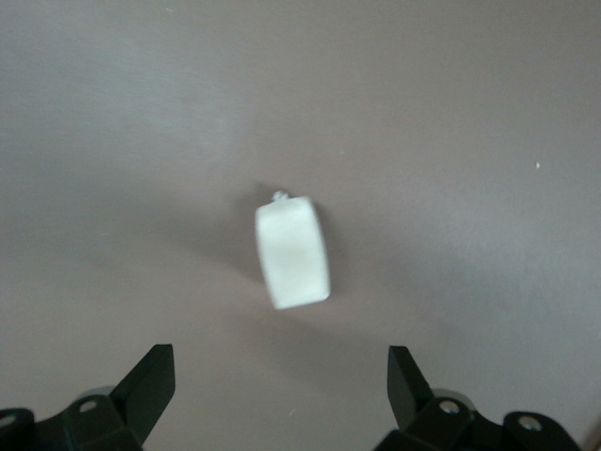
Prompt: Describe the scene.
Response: A small, white, roughly rectangular object with a little nub at one end lies on a plain greyish surface. Two black gripper fingers with visible fasteners reach in from the bottom corners. The picture is a bit blurry, and soft shadows surround the object.

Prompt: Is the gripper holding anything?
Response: No, it's empty.

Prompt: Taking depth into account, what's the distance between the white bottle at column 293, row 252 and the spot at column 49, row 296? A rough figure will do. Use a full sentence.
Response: Between the white bottle at column 293, row 252 and the spot at column 49, row 296, the distance is 17 centimetres.

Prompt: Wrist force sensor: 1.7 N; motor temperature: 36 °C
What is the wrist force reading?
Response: The wrist force sensor reads 1.7 N.

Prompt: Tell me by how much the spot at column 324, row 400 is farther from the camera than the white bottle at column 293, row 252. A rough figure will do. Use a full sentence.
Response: The offset in depth of the spot at column 324, row 400 relative to the white bottle at column 293, row 252 is 5 centimetres.

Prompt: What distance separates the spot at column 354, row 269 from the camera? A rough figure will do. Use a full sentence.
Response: The distance between the lens and the spot at column 354, row 269 is 26 centimetres.

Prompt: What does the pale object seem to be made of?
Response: Possibly smooth plastic

